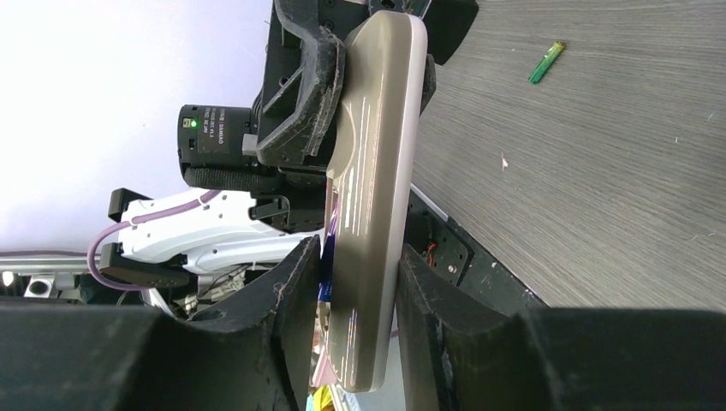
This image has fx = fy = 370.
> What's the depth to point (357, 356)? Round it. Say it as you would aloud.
twelve centimetres
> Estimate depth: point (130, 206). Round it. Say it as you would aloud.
forty centimetres
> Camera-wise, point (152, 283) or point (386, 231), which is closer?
point (386, 231)
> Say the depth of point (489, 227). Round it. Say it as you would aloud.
forty-three centimetres
